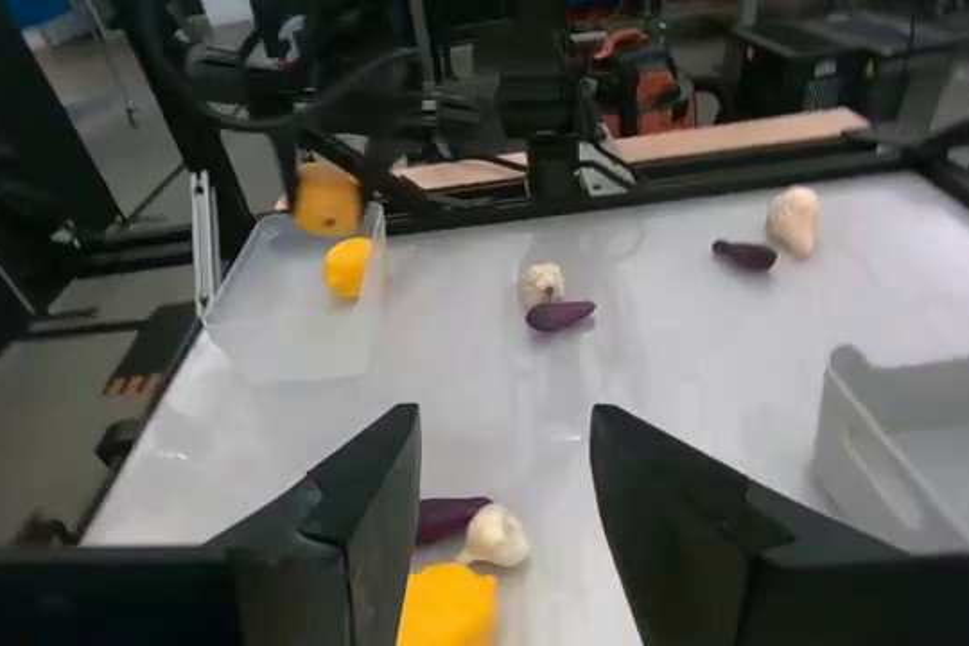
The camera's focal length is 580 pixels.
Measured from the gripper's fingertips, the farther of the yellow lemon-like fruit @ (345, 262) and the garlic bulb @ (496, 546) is the yellow lemon-like fruit.
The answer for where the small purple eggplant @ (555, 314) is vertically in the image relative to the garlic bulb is up.
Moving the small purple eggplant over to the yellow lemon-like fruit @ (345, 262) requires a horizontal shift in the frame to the left.
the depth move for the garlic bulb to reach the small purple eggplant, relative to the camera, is farther
